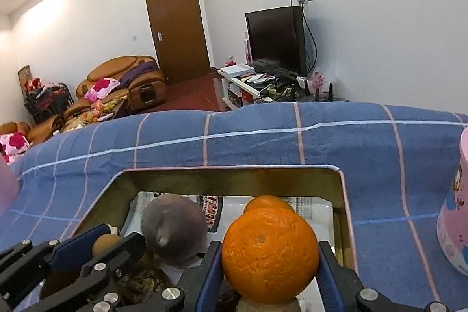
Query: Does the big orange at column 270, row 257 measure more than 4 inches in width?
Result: no
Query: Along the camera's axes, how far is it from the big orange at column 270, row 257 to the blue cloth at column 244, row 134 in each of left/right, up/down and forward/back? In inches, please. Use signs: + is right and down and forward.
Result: [-0.9, -3.0, 5.0]
